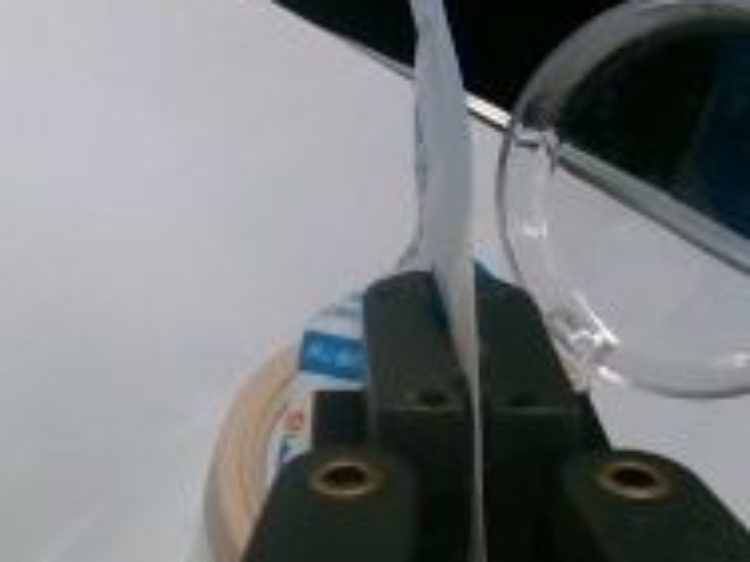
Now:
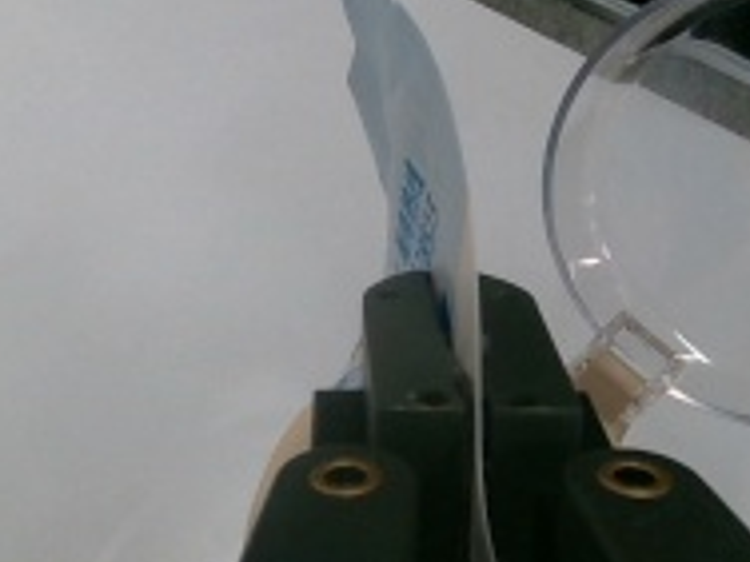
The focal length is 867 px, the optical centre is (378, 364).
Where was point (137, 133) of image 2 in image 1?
[152, 182]
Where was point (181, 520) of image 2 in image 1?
[148, 508]
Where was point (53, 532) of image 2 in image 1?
[27, 504]
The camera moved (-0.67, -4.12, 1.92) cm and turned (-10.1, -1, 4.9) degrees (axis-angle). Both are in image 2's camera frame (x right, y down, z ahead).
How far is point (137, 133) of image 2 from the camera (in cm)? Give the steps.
In image 1: (152, 182)
Lens distortion: small
With the camera's turn undone = (152, 182) rotated by (10.1, 1, -4.9) degrees = (134, 37)
Parallax in y = 37 - 133 = -96 px
Pixels from centre = 37 - 364 = -327 px
Depth = (focal length * move down - pixels from centre * move ahead) / parallax = (867 * (-4.12) - (-327) * 1.92) / (-96) = (-3572.04 - (-627.84)) / (-96) = -2944.2 / (-96) = 30.7 cm
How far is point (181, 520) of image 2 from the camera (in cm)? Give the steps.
In image 1: (148, 508)
Lens distortion: small
With the camera's turn undone = (148, 508) rotated by (10.1, 1, -4.9) degrees = (174, 372)
Parallax in y = 372 - 520 = -148 px
Pixels from centre = 372 - 364 = 8 px
Depth = (focal length * move down - pixels from centre * move ahead) / parallax = (867 * (-4.12) - 8 * 1.92) / (-148) = (-3572.04 - 15.36) / (-148) = -3587.4 / (-148) = 24.2 cm
